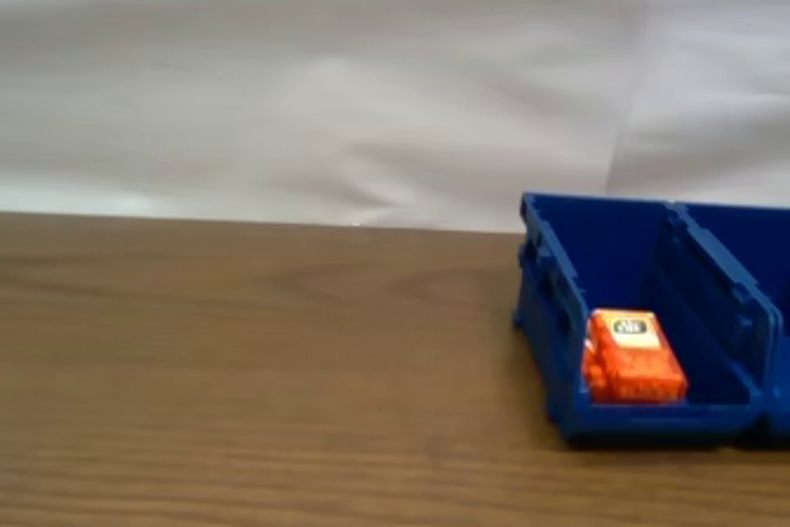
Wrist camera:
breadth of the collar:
Can't see any collar
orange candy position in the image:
(633,358)
